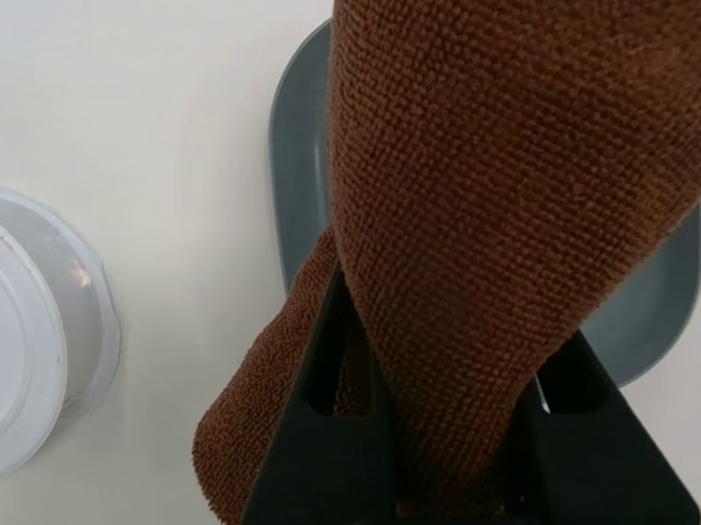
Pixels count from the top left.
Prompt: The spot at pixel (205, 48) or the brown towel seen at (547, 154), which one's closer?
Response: The brown towel seen at (547, 154), I think.

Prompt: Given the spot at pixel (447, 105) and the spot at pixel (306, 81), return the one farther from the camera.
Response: The spot at pixel (306, 81) is further.

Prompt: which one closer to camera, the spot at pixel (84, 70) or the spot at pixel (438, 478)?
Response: The spot at pixel (438, 478), I think.

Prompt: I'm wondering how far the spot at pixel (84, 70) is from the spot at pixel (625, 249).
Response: The distance is about 21.2 cm.

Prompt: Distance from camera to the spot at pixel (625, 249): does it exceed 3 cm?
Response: Yes

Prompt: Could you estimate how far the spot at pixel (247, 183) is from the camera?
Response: It's roughly 22.0 cm from the lens.

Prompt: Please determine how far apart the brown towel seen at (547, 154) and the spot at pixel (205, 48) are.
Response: Somewhere around 17.6 cm.

